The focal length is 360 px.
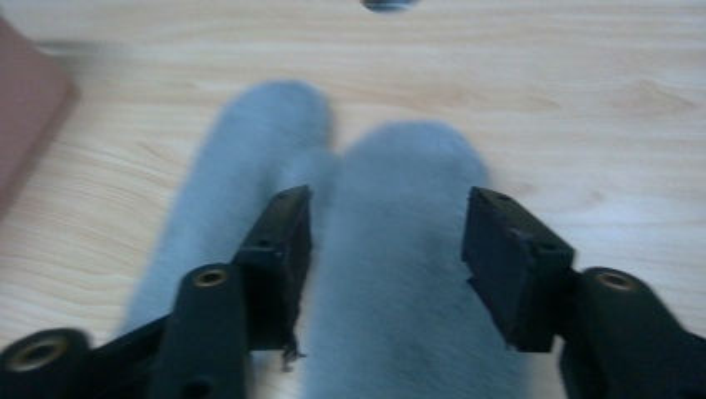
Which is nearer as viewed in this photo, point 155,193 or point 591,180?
point 591,180

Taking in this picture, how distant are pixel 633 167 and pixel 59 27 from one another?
1.690ft

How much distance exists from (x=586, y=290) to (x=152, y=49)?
14.76 inches

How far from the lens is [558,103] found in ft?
0.709

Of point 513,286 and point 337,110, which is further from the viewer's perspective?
point 337,110

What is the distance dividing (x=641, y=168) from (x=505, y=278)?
165 millimetres

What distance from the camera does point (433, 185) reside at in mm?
191

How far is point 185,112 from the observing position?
28.0 cm

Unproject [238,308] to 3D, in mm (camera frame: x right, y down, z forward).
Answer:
(-19, 19, 62)

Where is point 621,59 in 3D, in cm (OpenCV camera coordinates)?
(16.5, -8.6, 22.0)

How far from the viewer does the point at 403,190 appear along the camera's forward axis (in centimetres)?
19.2

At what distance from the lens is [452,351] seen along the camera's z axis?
0.154 m

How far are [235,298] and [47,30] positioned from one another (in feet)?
1.544

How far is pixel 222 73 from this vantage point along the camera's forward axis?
0.955 feet

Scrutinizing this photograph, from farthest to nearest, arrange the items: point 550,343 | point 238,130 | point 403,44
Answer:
point 403,44 → point 238,130 → point 550,343

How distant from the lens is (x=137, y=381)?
62 millimetres

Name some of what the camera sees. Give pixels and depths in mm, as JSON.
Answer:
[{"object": "grey-rimmed pink tub", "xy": [24, 117], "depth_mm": 278}]

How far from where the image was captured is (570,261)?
70 mm
